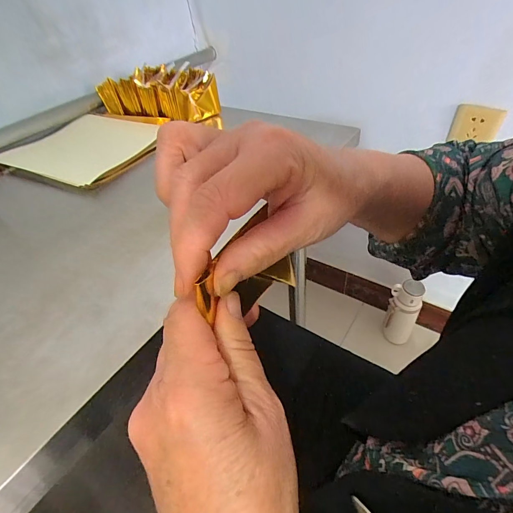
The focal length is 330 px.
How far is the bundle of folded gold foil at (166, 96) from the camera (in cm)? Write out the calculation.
Edge pixels: (96, 88), (219, 97)
Actual span ≈ 25.7 cm
Span in pixels = √((219 - 96)² + (97 - 88)²) = 123 px
Depth = focal length × actual span / span in pixels = 330 × 25.7 / 123 = 69.0 cm
